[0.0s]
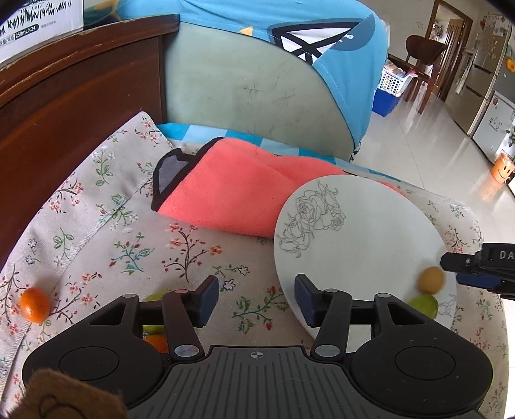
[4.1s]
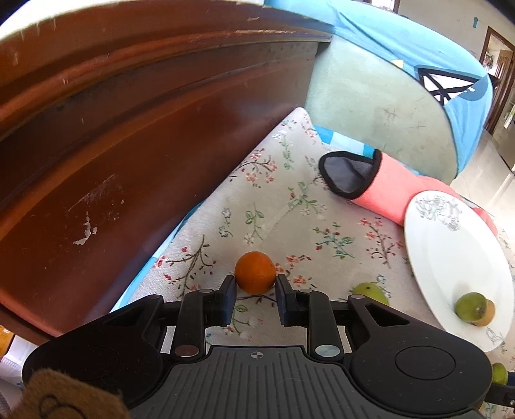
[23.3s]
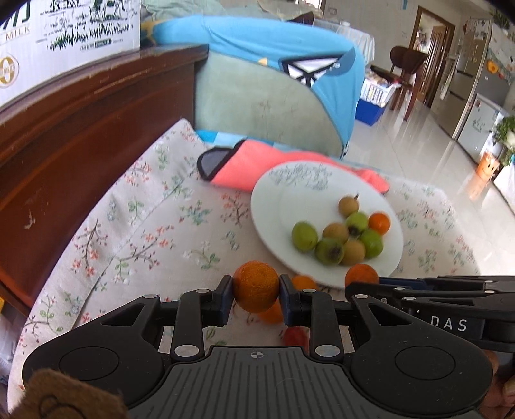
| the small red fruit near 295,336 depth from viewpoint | 182 mm. |
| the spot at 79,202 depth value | 210 mm. |
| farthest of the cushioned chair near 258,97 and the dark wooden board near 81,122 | The cushioned chair. |
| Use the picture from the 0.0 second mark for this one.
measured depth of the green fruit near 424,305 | 166 mm. |
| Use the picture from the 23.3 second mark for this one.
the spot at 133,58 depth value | 203 mm. |
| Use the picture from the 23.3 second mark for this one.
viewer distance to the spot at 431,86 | 3089 mm. |
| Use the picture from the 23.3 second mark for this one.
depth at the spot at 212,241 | 258 mm. |
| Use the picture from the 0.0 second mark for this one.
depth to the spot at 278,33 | 232 mm. |
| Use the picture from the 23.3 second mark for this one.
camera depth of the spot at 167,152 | 328 mm. |
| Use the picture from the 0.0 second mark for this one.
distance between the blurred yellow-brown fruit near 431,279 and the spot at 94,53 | 394 mm. |
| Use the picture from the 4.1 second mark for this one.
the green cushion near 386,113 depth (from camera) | 323 mm. |
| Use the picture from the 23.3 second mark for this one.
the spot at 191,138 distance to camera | 388 mm. |
